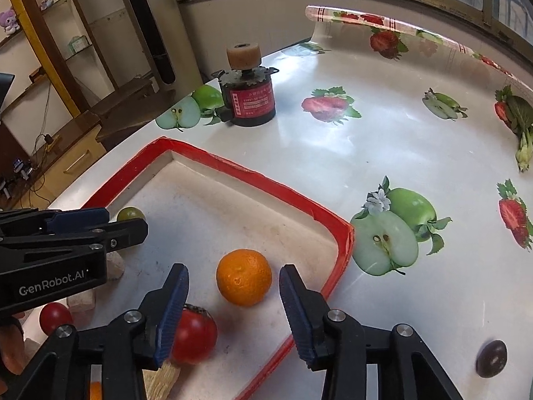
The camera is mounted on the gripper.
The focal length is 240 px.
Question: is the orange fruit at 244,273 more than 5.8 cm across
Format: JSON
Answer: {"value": false}

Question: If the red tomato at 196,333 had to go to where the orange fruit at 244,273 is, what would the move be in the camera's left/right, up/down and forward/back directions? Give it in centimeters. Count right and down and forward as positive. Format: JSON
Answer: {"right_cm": 2.7, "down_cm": -3.3, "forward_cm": 1.4}

